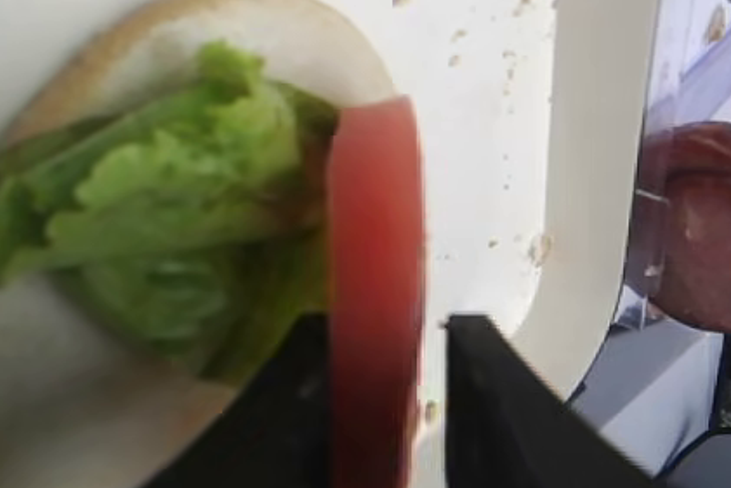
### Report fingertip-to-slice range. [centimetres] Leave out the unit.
2.1

